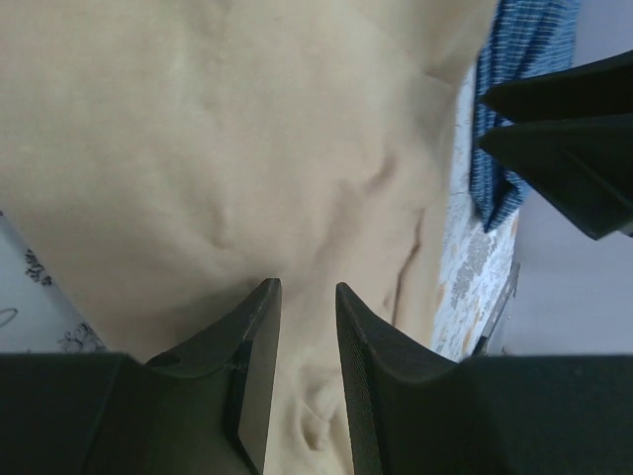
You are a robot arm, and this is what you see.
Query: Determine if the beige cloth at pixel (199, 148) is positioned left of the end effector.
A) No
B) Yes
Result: B) Yes
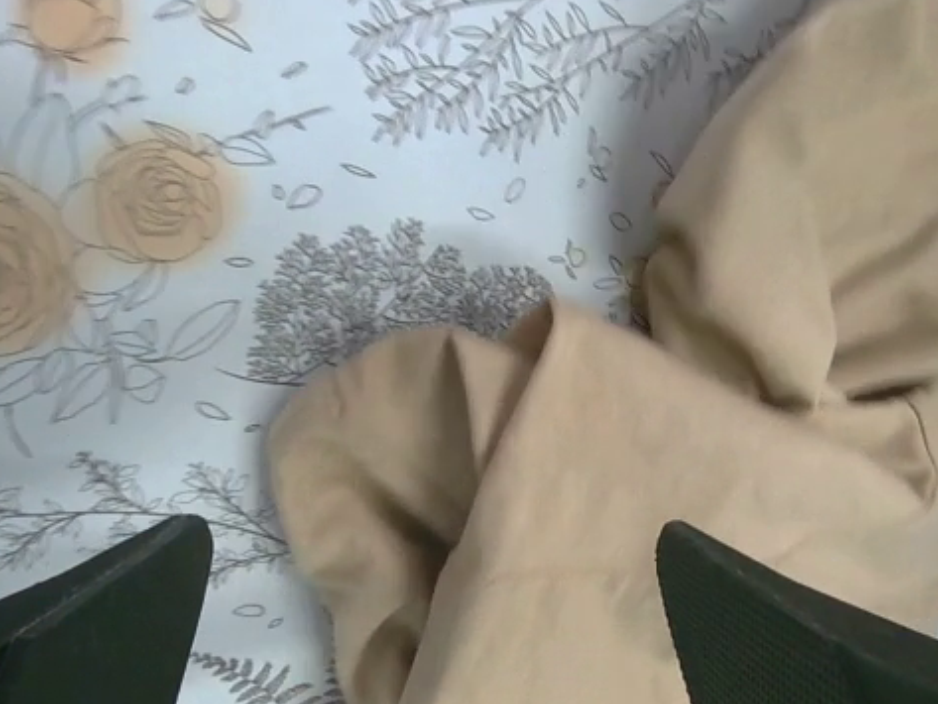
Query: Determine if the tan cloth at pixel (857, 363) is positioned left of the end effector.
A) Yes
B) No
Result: B) No
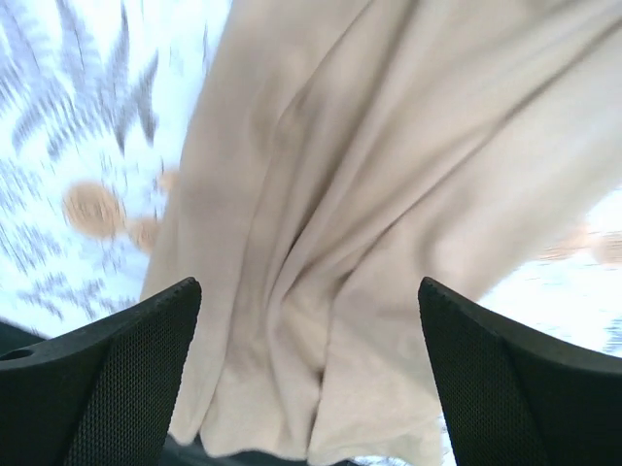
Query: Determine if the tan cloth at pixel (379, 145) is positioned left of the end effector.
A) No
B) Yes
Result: A) No
